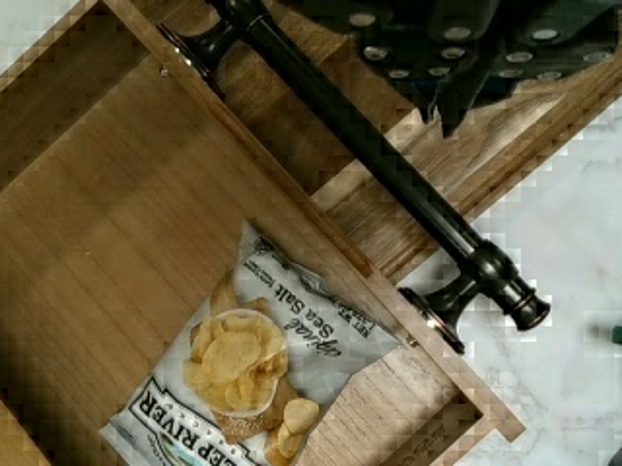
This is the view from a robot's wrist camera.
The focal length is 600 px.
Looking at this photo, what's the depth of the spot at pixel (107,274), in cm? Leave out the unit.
43.7
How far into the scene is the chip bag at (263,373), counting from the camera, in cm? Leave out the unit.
37.0
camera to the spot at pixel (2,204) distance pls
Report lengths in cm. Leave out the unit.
45.1
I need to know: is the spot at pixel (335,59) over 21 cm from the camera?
yes
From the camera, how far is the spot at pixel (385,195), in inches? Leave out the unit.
17.2
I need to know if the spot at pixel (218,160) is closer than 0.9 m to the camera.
yes
